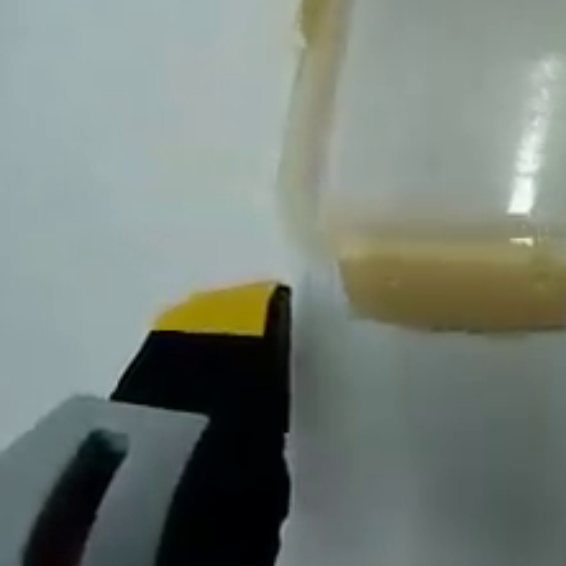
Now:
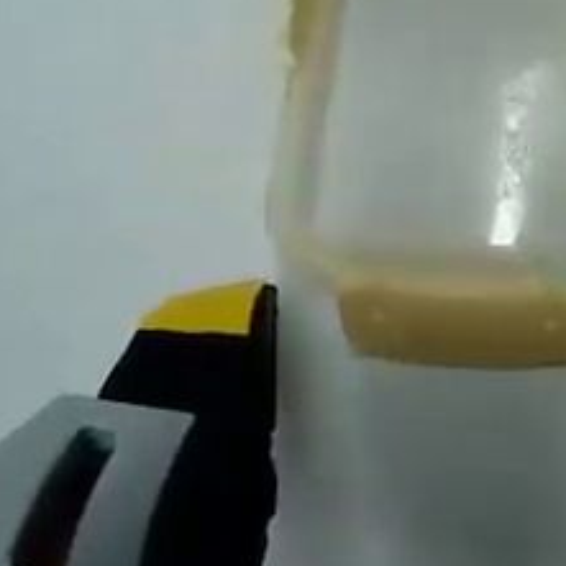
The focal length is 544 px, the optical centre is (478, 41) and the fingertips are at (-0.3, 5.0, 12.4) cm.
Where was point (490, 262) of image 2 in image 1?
[486, 230]
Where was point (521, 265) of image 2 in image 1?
[514, 233]
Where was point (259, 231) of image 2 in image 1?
[271, 210]
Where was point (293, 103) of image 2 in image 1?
[303, 83]
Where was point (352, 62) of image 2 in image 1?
[361, 47]
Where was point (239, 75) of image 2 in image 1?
[253, 61]
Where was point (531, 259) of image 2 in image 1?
[524, 228]
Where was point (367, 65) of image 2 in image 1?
[376, 52]
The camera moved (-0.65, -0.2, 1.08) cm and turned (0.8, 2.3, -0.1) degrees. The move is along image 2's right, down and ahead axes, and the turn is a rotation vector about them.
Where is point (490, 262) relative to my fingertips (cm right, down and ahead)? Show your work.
Match in image 1: (486, 230)
Lens distortion: significant, but it mostly cancels in the depth
Corrected for the turn = (486, 230) rotated by (-0.8, -2.3, 0.1) degrees = (464, 239)
Disparity in x = 464 - 490 = -26 px
Pixels from centre = 464 - 478 = -14 px
Depth = (focal length * move right - pixels from centre * move ahead) / disparity = (544 * (-0.65) - (-14) * 1.08) / (-26) = (-353.6 - (-15.12)) / (-26) = -338.48 / (-26) = 13.0 cm
Right of the camera: about 0.3 cm
Down from the camera: about 5.6 cm
Offset = (right, down, depth) - fingertips = (0.3, 5.6, 13.0) - (-0.3, 5.0, 12.4) = (0.6, 0.6, 0.6) cm
Between the fingers? maybe
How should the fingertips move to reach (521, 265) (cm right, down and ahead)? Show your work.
Match in image 1: (514, 233)
Lens distortion: significant, but it mostly cancels in the depth
Corrected for the turn = (514, 233) rotated by (-0.8, -2.3, 0.1) degrees = (492, 241)
Disparity in x = 492 - 521 = -29 px
Pixels from centre = 492 - 478 = 14 px
Depth = (focal length * move right - pixels from centre * move ahead) / disparity = (544 * (-0.65) - 14 * 1.08) / (-29) = (-353.6 - 15.12) / (-29) = -368.72 / (-29) = 12.7 cm
Right of the camera: about 1.1 cm
Down from the camera: about 5.6 cm
Offset = (right, down, depth) - fingertips = (1.1, 5.6, 12.7) - (-0.3, 5.0, 12.4) = (1.4, 0.6, 0.3) cm
Between the fingers? yes
